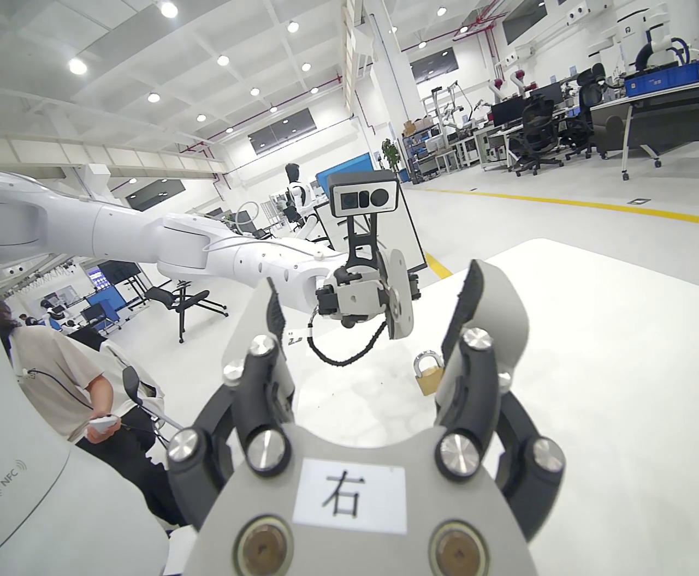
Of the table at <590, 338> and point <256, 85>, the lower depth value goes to the table at <590, 338>.
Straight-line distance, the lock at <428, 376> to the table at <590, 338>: 0.21 m.
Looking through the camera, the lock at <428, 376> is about 0.34 m away.
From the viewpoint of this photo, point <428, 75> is 6.40 m away.
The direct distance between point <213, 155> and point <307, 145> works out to 2.61 m.
